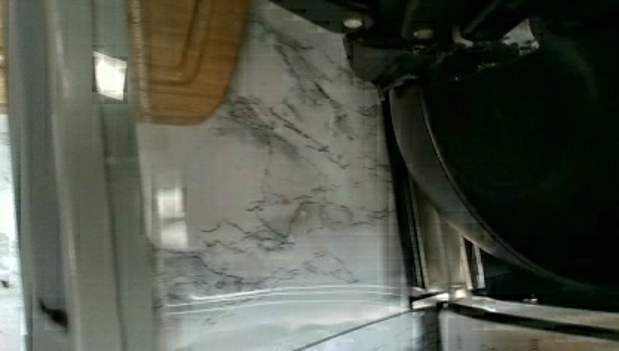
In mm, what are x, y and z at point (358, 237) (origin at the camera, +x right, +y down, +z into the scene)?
(28, 36, 264)

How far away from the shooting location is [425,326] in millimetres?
261

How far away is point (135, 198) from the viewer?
0.153 m

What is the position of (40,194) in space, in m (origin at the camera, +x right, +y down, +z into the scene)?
(-0.096, 0.007, 0.167)

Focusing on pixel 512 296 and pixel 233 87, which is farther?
pixel 233 87

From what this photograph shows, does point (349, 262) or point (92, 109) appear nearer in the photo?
point (92, 109)

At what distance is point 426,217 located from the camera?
0.782 ft

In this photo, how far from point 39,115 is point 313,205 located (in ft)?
0.451

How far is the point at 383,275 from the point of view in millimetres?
267

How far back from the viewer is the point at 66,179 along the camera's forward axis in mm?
141

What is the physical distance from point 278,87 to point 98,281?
0.147 m

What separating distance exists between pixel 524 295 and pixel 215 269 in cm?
14.8

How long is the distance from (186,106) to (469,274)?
0.539ft

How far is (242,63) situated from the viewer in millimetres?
248

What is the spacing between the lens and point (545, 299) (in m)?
0.198

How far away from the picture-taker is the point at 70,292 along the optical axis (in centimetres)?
13.8

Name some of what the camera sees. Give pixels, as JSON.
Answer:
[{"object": "wire rack", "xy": [443, 249]}, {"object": "glossy black bowl", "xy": [532, 146]}]

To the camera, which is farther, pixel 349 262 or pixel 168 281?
pixel 349 262
